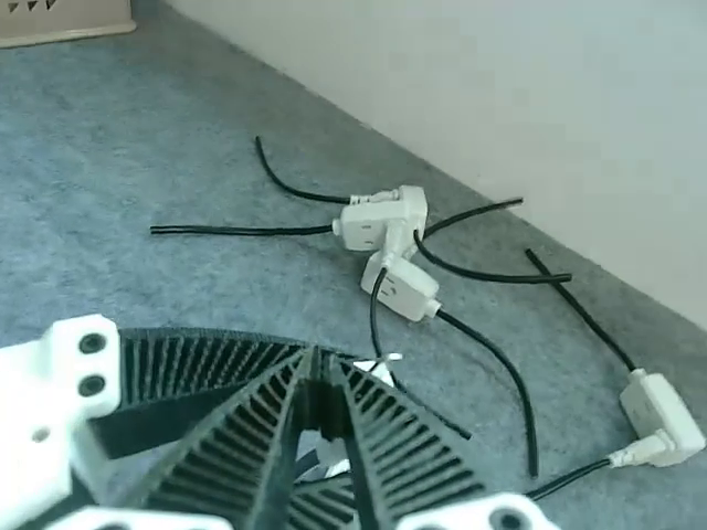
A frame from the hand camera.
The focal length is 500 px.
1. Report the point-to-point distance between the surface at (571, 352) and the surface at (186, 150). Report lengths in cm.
It's about 36.1 cm.
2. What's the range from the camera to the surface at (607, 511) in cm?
Approximately 30.1 cm.
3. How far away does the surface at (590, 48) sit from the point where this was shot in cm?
I'd estimate 39.2 cm.
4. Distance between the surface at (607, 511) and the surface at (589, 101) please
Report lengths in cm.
It's about 30.8 cm.
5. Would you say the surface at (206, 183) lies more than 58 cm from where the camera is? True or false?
False
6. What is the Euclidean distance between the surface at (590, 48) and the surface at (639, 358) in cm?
I'd say 24.8 cm.
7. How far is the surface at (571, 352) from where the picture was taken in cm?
38.3 cm.
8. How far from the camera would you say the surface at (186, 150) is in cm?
It's 43.7 cm away.
